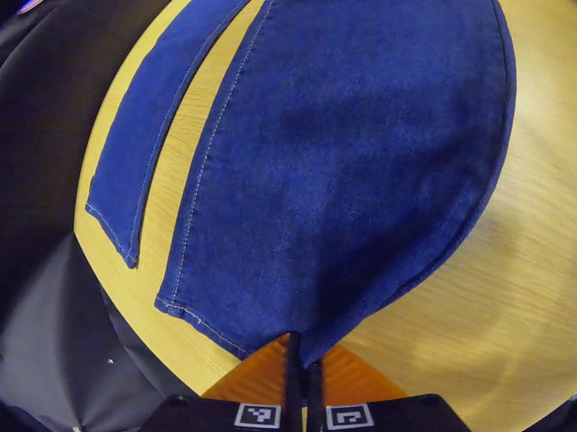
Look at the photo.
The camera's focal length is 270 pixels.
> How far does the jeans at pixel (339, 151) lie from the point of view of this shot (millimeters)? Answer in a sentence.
The jeans at pixel (339, 151) is at a depth of 131 millimeters.
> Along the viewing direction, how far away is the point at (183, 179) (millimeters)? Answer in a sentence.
From the viewpoint of this photo, the point at (183, 179) is 218 millimeters away.
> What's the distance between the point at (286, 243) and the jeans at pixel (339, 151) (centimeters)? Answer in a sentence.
The jeans at pixel (339, 151) lies at a distance from the point at (286, 243) of about 6.5 centimeters.
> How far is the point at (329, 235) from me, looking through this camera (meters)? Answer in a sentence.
In this image, the depth of the point at (329, 235) is roughly 0.134 meters.
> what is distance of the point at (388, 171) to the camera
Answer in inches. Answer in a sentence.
The range from the camera to the point at (388, 171) is 4.7 inches.
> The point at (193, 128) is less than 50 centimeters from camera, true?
yes
